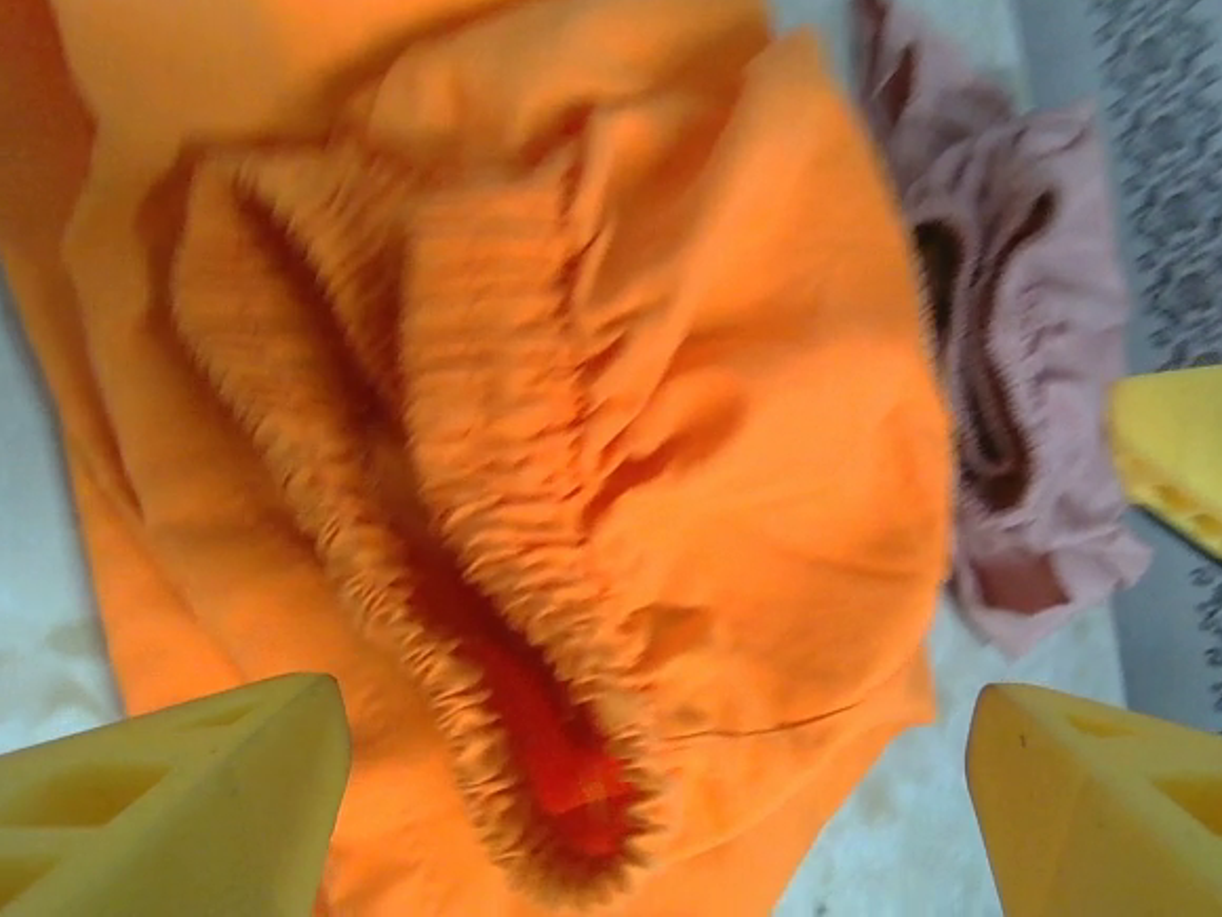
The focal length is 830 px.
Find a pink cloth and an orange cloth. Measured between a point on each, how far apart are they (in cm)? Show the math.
Pink cloth: at (1006, 194), depth ≈ 38.8 cm
Orange cloth: at (466, 296), depth ≈ 16.3 cm
Difference across the image ≈ 21.9 cm
Depth difference = 38.8 − 16.3 = 22.5 cm
Total distance = √(difference across the image² + depth difference²) = √(21.9² + 22.5²) = 31.4 cm
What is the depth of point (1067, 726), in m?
0.08
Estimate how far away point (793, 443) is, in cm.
21.2
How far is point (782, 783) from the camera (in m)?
0.19
